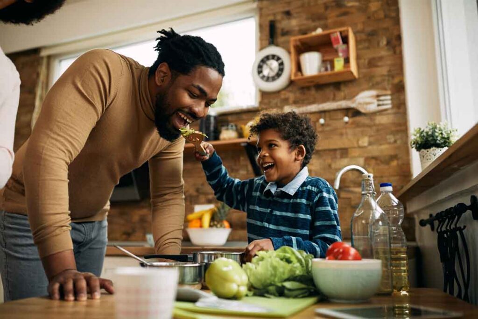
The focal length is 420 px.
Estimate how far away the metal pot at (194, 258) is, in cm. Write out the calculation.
Opposite edges: (144, 258), (245, 258)
Real size: about 24.2 cm
Apparent size = 245 - 144 = 101 px
Depth = focal length * real size / apparent size = 420 * 24.2 / 101 = 100.6 cm
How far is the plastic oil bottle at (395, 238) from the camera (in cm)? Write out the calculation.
Opposite edges: (386, 182), (406, 294)
Real size: about 29.4 cm
Apparent size = sqrt((406 - 386)^2 + (294 - 182)^2) = 114 px
Depth = focal length * real size / apparent size = 420 * 29.4 / 114 = 108.3 cm
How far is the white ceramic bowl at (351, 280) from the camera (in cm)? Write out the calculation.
Opposite edges: (312, 275), (382, 275)
Real size: about 13.6 cm
Apparent size = 382 - 312 = 70 px
Depth = focal length * real size / apparent size = 420 * 13.6 / 70 = 81.6 cm
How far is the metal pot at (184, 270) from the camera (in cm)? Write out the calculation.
Opposite edges: (141, 266), (204, 270)
Real size: about 13.3 cm
Apparent size = sqrt((204 - 141)^2 + (270 - 266)^2) = 63 px
Depth = focal length * real size / apparent size = 420 * 13.3 / 63 = 88.7 cm
